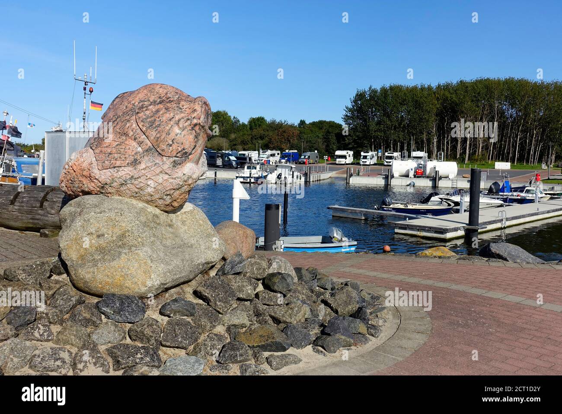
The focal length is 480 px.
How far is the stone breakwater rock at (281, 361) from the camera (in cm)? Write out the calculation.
Endpoints: (266, 362), (301, 360)
True size ≈ 37.2 cm
Size in the image = sqrt((301 - 266)^2 + (362 - 360)^2) = 35 px
Depth = focal length * true size / size in the image = 480 * 37.2 / 35 = 510.2 cm
